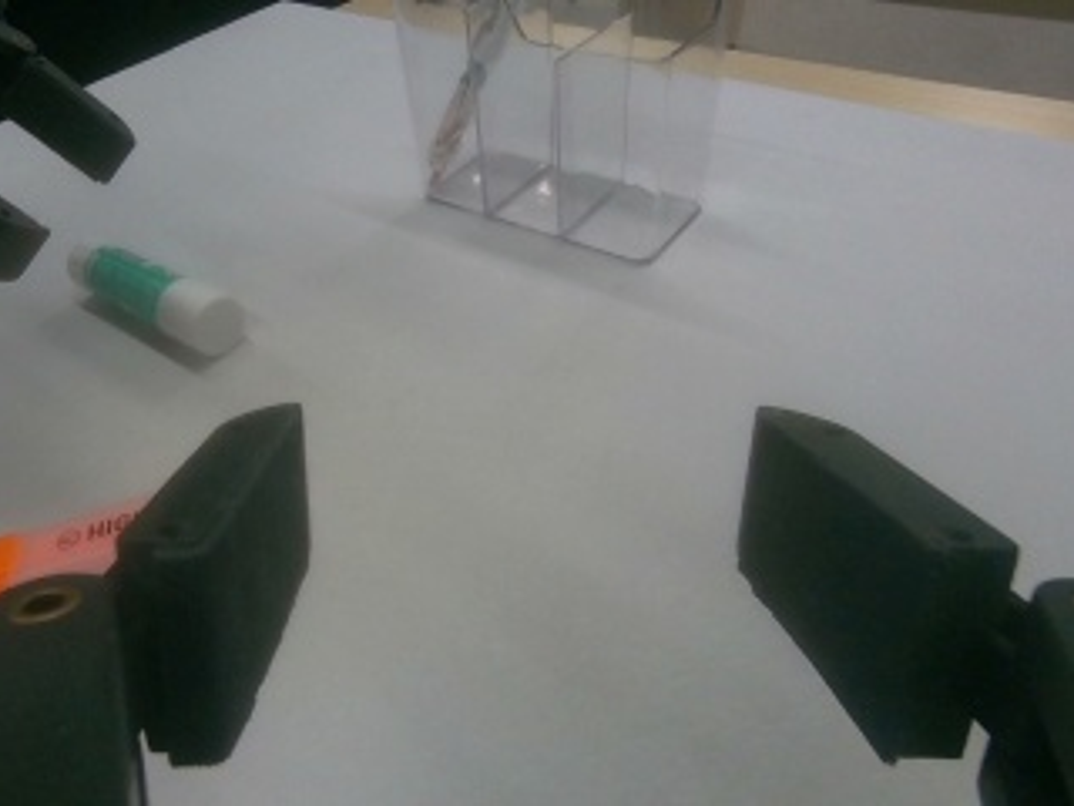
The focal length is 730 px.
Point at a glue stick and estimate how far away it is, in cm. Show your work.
Pixel: (176, 303)
Opposite edges: (143, 320), (168, 269)
Span in the image = √((168 − 143)² + (320 − 269)²) = 57 px
Real span ≈ 2.3 cm
Distance from the camera = focal length × real span ÷ span in the image = 730 × 2.3 ÷ 57 = 29.5 cm
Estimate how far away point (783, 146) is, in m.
0.375
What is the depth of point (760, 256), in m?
0.310
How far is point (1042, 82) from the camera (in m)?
1.778
